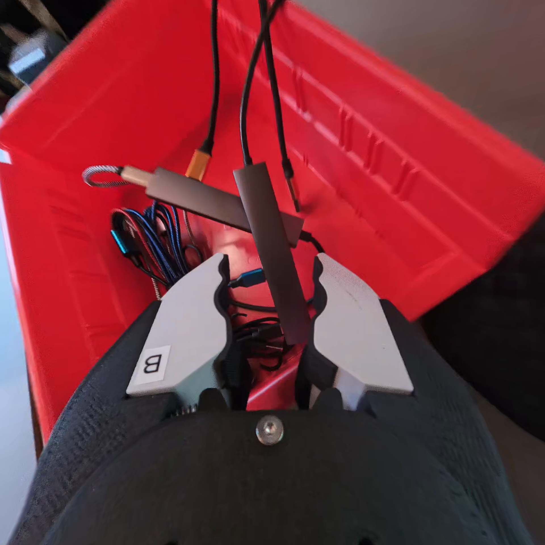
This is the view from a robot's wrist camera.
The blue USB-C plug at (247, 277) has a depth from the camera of 6.0 inches.
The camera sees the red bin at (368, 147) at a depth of 4.8 inches.
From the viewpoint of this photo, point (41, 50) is 11.4 inches away.
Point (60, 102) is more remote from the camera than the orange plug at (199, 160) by 1.4 inches.
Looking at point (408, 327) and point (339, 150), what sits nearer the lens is point (408, 327).
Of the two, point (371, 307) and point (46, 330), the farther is point (46, 330).
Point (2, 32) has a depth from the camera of 38.7 inches.
